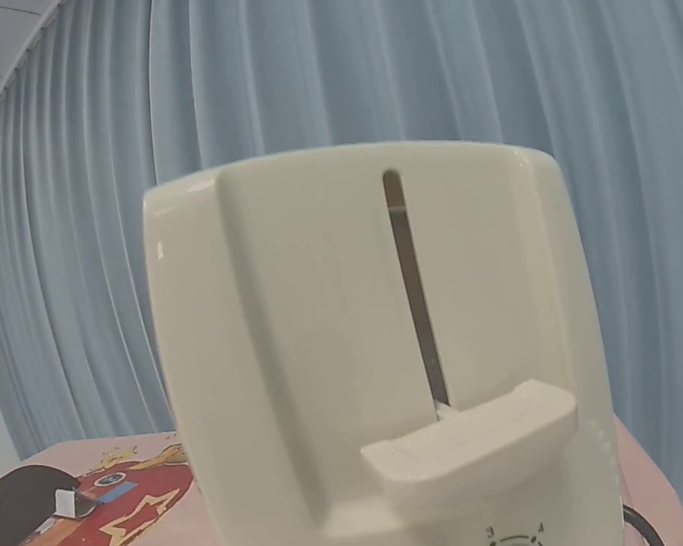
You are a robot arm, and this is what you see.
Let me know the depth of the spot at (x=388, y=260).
8.6 centimeters
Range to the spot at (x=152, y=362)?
140.7 centimeters
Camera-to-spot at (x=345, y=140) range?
95.9 centimeters
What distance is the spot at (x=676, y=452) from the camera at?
59.9 centimeters
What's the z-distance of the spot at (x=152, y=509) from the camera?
30.0 centimeters
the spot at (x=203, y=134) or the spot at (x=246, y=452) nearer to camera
the spot at (x=246, y=452)
